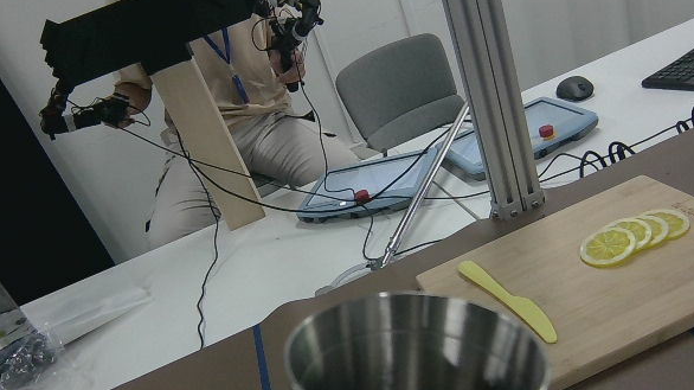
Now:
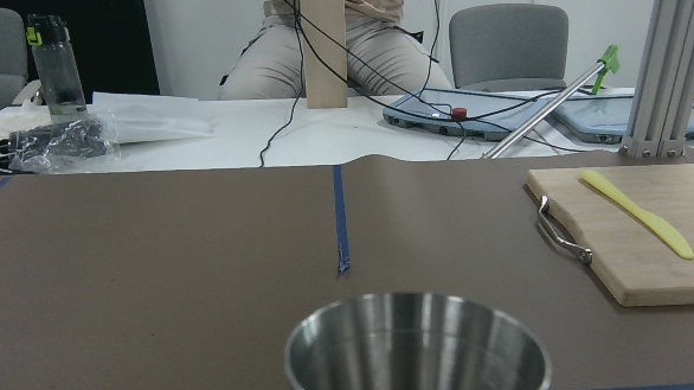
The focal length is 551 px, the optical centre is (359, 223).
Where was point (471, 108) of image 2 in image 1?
[372, 184]
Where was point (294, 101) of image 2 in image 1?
[215, 228]
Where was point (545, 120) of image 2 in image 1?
[441, 167]
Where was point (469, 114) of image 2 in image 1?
[371, 193]
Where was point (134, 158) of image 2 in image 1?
[84, 354]
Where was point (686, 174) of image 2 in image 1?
[546, 232]
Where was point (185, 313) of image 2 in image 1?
out of view
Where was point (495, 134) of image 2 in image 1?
[399, 204]
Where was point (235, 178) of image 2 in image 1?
[169, 377]
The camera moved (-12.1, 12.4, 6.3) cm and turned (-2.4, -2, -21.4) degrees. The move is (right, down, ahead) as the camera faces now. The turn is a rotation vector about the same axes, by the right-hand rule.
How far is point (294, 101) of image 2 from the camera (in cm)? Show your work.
Same point in image 1: (215, 228)
Lens distortion: small
Without the rotation = (215, 228) rotated by (2.4, 2, 21.4) degrees = (247, 156)
Shift in y = 156 − 101 = 55 px
Pixels from centre = 156 − 223 = -67 px
Depth = (focal length × move down − pixels from centre × move ahead) ÷ shift = (551 × 12.4 − (-67) × 6.3) ÷ 55 = (6832.4 − (-422.1)) ÷ 55 = 7254.5 ÷ 55 = 131.9 cm
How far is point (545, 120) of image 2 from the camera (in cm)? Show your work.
Same point in image 1: (441, 167)
Lens distortion: small
Without the rotation = (441, 167) rotated by (2.4, 2, 21.4) degrees = (480, 181)
Shift in x = 480 − 545 = -65 px
Pixels from centre = 480 − 359 = 121 px
Depth = (focal length × move right − pixels from centre × move ahead) ÷ shift = (551 × (-12.1) − 121 × 6.3) ÷ (-65) = (-6667.1 − 762.3) ÷ (-65) = -7429.4 ÷ (-65) = 114.3 cm
